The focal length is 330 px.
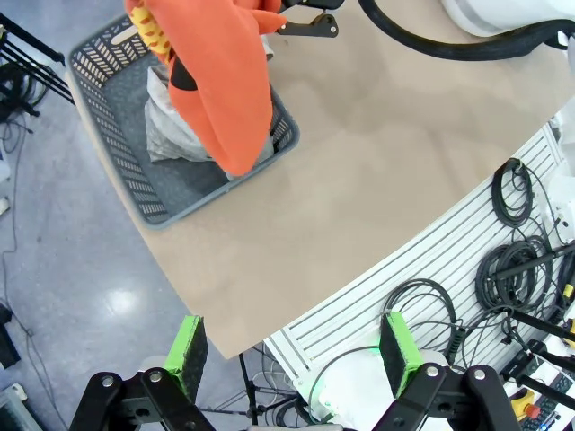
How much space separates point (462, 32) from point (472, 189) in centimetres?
35.4

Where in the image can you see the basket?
[133, 174]

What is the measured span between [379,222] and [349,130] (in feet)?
0.530

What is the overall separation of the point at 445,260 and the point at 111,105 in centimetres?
76.7

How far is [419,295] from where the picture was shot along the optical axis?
2.267 ft

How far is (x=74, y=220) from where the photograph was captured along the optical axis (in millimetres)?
1262

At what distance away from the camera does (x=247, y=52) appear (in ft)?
0.633

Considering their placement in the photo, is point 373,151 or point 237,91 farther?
point 373,151

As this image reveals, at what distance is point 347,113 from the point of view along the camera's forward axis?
0.525m

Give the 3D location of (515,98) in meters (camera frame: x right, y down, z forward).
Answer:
(0.527, -0.274, 0.580)

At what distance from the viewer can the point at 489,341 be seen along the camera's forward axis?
72.3 centimetres

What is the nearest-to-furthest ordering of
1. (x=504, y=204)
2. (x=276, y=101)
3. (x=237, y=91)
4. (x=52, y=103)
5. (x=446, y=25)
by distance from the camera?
(x=237, y=91), (x=276, y=101), (x=446, y=25), (x=504, y=204), (x=52, y=103)

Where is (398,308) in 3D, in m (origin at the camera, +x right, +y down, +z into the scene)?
(0.252, 0.205, 0.683)

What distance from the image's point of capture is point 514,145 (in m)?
0.577

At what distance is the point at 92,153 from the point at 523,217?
164.9 cm

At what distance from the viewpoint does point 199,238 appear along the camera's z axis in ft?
1.625

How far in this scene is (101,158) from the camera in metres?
0.402

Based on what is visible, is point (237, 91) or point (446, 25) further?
point (446, 25)
